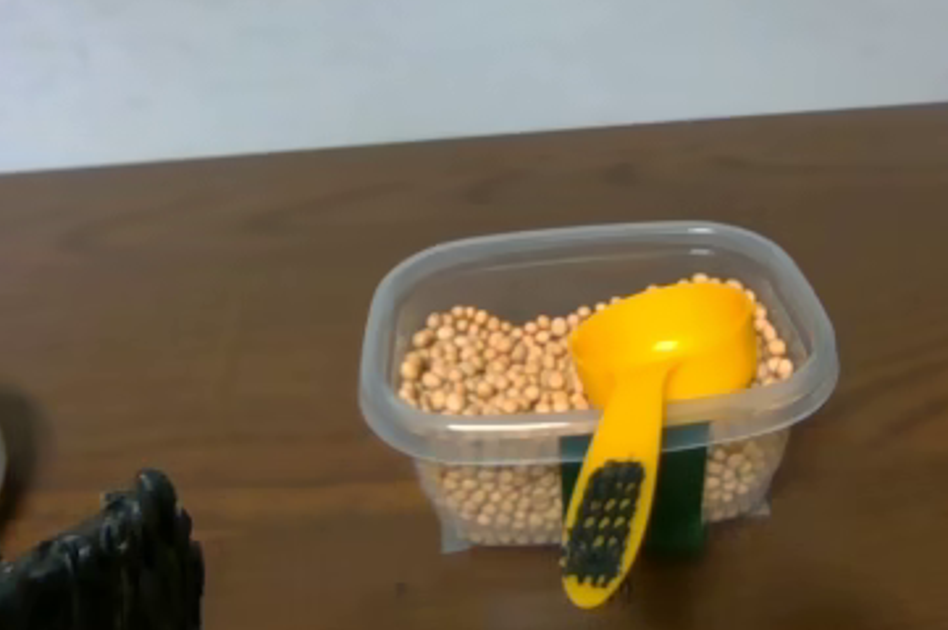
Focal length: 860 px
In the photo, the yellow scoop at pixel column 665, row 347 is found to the right of the gripper.
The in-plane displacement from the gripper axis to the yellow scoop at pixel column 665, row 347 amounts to 2.1 centimeters right and 7.2 centimeters down.
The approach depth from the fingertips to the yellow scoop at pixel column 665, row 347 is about 16.8 centimeters.
